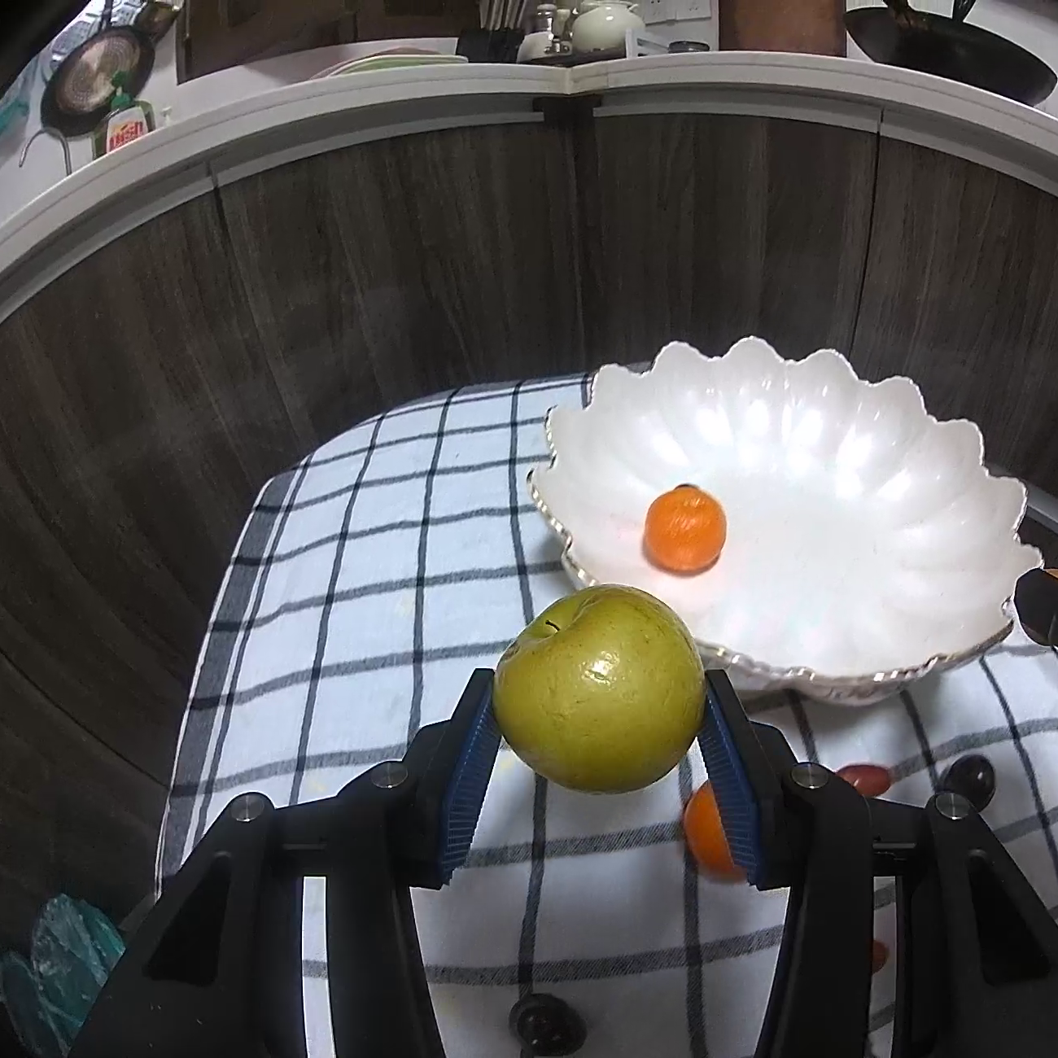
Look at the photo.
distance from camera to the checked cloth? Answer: 11.4 inches.
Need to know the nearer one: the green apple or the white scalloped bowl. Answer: The green apple.
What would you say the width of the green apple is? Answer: 1.7 inches.
